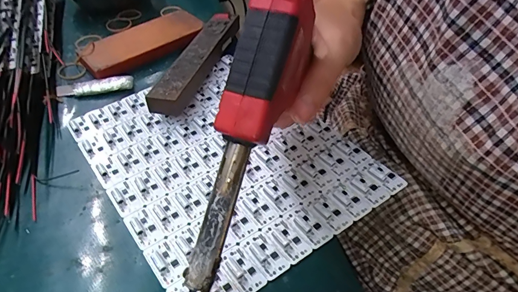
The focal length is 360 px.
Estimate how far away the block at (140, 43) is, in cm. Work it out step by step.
Edge pixels: (85, 67), (202, 21)
Actual size ≈ 15.4 cm
Size in the image = √((202 − 85)² + (67 − 21)²) = 126 px
Distance from the camera = focal length × actual size / size in the image = 360 × 15.4 / 126 = 44.0 cm
